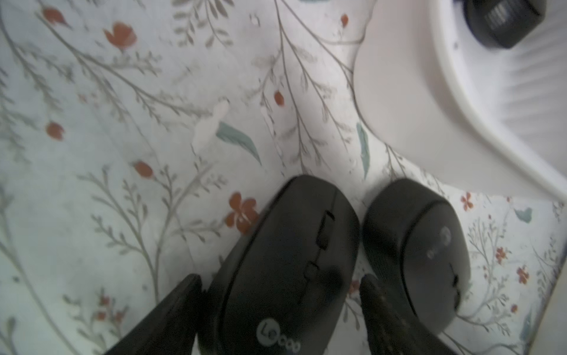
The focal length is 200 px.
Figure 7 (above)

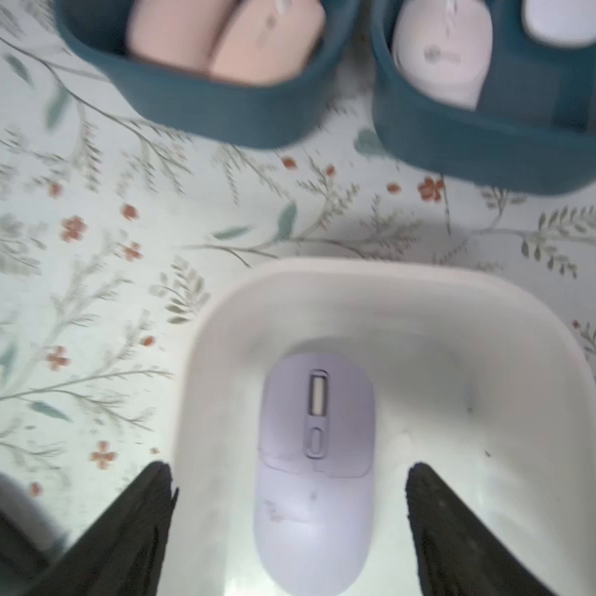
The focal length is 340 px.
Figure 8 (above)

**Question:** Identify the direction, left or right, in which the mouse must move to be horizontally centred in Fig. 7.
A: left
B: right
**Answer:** A

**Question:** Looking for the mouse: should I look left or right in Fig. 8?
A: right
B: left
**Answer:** A

